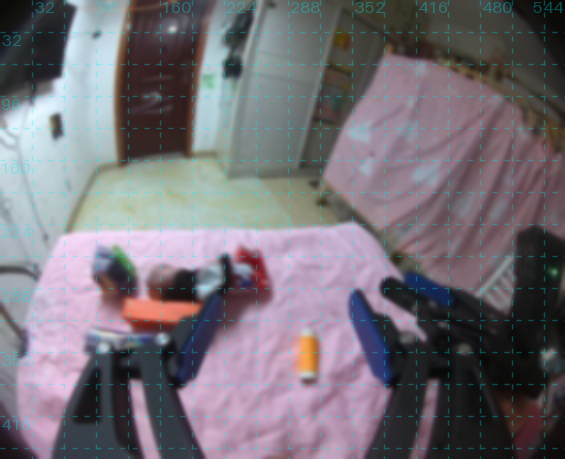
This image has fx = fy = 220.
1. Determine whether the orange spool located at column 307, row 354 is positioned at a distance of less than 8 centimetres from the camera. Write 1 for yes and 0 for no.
0
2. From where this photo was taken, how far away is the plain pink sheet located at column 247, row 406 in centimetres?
15.4 centimetres
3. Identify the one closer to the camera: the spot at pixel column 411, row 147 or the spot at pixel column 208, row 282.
the spot at pixel column 208, row 282
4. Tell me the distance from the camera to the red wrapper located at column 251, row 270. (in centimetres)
25.2 centimetres
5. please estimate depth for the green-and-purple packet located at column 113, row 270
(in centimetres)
18.0 centimetres
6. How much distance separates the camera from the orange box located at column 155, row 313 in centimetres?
18.0 centimetres
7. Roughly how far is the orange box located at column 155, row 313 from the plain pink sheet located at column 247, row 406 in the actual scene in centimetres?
12.6 centimetres
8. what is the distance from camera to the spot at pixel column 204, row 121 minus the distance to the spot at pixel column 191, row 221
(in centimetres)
56.6 centimetres
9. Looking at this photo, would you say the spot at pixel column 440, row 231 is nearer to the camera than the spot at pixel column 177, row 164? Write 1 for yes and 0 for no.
1
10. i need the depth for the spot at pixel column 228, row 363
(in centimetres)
18.5 centimetres
